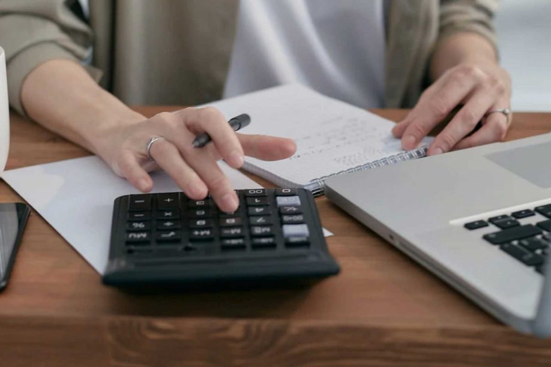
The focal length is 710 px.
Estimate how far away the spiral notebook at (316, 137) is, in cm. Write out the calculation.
Edges: (207, 104), (430, 140)
Physical size ≈ 23.4 cm
Apparent size = √((430 − 207)² + (140 − 104)²) = 226 px
Distance = focal length × physical size / apparent size = 710 × 23.4 / 226 = 73.5 cm
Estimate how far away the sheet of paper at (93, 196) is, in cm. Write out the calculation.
Edges: (46, 222), (261, 186)
Physical size ≈ 18.5 cm
Apparent size = √((261 − 46)² + (222 − 186)²) = 218 px
Distance = focal length × physical size / apparent size = 710 × 18.5 / 218 = 60.3 cm
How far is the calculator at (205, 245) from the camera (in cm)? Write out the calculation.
Edges: (101, 276), (339, 266)
Physical size ≈ 15.7 cm
Apparent size = √((339 − 101)² + (276 − 266)²) = 238 px
Distance = focal length × physical size / apparent size = 710 × 15.7 / 238 = 46.8 cm
